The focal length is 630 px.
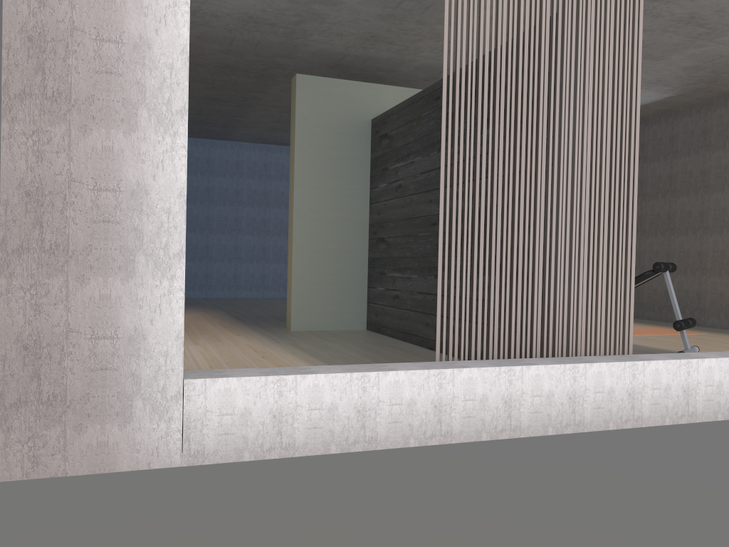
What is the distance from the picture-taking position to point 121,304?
2.16 m

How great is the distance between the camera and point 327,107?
247 inches

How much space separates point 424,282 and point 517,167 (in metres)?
2.35

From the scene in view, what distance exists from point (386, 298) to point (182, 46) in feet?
13.1

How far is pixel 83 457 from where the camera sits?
2126mm

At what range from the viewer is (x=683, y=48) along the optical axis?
5.91 meters

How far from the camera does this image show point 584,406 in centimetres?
284

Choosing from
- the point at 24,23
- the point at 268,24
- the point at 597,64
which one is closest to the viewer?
the point at 24,23

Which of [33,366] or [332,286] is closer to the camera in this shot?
[33,366]

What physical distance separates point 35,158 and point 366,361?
9.09ft

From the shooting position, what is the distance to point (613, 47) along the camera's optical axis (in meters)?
3.15

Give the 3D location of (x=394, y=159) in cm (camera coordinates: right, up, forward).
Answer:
(27, 106, 586)

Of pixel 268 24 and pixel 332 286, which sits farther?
pixel 332 286

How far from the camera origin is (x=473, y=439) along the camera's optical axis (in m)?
2.65

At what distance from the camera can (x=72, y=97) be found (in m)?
2.09

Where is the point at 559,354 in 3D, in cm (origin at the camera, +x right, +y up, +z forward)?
(94, -39, 304)

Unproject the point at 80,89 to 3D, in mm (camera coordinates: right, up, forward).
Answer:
(-944, 611, 2095)

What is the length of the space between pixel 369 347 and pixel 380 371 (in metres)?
2.65

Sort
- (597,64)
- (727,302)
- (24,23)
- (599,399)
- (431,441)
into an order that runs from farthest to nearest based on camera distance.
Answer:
(727,302)
(597,64)
(599,399)
(431,441)
(24,23)

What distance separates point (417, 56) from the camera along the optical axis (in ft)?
20.8

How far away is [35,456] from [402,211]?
4.01 m

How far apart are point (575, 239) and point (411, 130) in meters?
2.73

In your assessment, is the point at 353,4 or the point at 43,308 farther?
the point at 353,4
